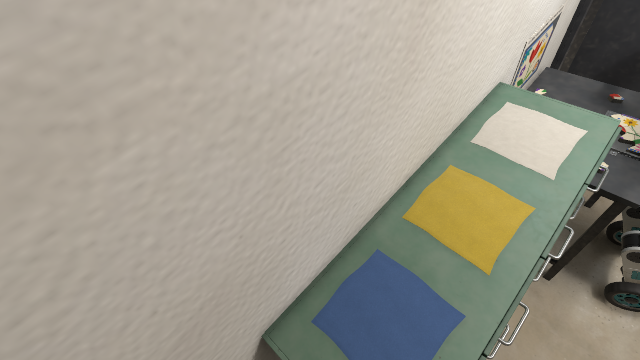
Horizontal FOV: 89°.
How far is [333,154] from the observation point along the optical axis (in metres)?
0.638

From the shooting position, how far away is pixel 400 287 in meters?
0.824

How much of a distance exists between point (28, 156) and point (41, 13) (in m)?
0.118

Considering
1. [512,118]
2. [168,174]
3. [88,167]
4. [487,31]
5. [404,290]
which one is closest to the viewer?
[88,167]

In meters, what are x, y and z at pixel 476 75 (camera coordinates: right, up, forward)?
(0.497, 0.332, 1.035)

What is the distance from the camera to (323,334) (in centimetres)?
78.1

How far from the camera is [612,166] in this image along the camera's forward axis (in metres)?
1.335

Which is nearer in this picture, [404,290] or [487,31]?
[404,290]

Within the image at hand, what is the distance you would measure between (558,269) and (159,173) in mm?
2051

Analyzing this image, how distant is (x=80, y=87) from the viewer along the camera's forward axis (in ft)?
0.928

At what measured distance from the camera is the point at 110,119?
313mm

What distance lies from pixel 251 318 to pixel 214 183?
0.405 metres

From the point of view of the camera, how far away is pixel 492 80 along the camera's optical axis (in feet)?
3.913

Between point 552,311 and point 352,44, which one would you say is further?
point 552,311

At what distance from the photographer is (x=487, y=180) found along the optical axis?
0.993m

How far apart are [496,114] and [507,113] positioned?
0.124ft

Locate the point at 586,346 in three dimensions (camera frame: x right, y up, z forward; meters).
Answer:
(1.333, -0.833, 1.630)

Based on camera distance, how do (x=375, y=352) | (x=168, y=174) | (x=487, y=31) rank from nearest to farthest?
(x=168, y=174) < (x=375, y=352) < (x=487, y=31)

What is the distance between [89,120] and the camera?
0.984 ft

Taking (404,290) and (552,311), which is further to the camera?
(552,311)

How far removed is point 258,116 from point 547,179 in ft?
3.031

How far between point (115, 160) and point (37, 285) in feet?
0.506

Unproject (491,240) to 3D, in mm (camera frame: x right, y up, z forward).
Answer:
(458, -162, 870)
